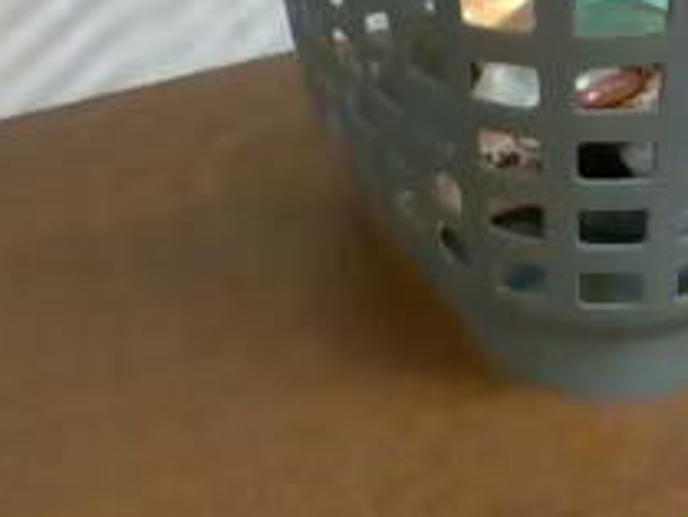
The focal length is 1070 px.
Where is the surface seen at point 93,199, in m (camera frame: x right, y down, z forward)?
(-0.123, -0.029, 0.512)

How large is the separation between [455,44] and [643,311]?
3.97 inches

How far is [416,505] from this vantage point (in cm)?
33.7

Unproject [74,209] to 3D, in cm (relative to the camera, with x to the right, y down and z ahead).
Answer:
(-13.2, -2.4, 50.7)

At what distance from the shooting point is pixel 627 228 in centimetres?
32.9

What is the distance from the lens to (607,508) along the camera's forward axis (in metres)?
0.33

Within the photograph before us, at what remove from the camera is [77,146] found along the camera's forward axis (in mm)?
562

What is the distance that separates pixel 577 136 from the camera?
29.7 centimetres

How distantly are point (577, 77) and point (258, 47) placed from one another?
37.2cm

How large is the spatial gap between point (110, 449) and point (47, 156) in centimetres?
24.1

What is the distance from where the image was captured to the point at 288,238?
0.47 m

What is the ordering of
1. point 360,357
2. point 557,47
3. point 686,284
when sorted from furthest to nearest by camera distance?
point 360,357 > point 686,284 > point 557,47

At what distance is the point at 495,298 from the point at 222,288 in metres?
0.12

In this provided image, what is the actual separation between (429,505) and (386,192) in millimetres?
133

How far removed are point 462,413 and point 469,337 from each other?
0.04m

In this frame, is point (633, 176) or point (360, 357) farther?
point (360, 357)

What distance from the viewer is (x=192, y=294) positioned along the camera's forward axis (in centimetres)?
43.8

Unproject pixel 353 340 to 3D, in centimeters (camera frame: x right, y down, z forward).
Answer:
(0.2, 3.0, 40.6)

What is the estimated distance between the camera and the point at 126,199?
508mm

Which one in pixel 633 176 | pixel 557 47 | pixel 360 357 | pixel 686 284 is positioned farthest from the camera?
pixel 360 357

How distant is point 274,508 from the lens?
0.34m
